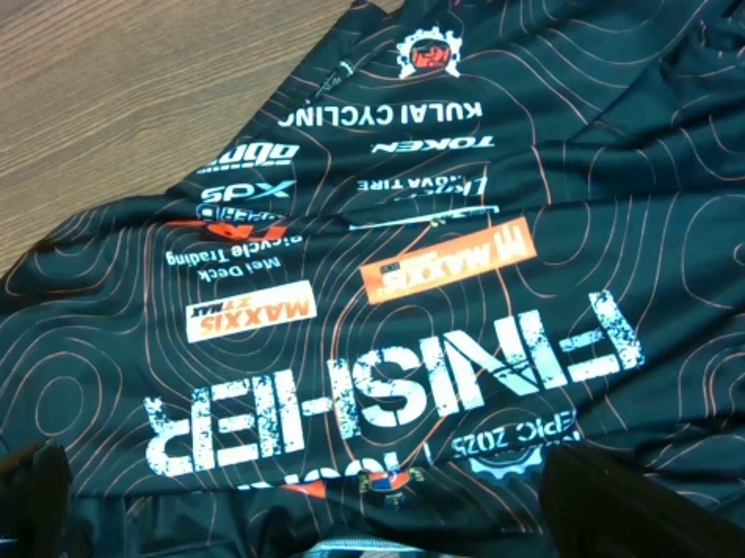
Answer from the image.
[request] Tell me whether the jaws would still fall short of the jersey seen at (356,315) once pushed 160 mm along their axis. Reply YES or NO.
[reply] YES
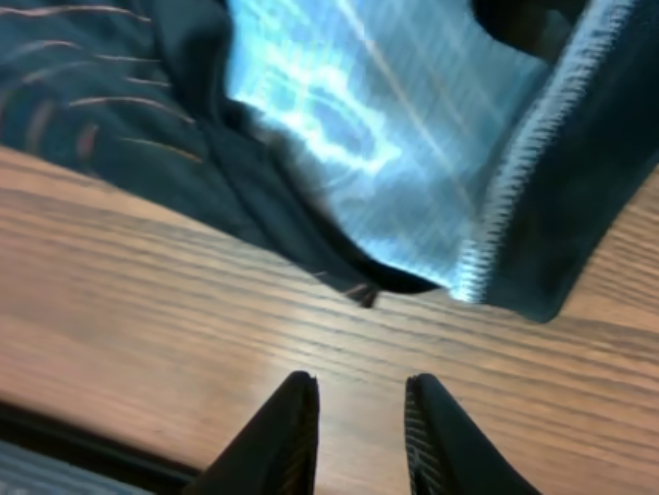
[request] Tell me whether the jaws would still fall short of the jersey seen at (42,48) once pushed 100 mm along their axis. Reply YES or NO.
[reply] NO
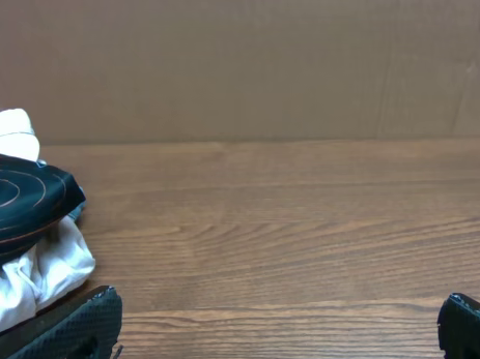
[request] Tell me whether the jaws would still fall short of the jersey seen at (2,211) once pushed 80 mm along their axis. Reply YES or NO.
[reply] YES
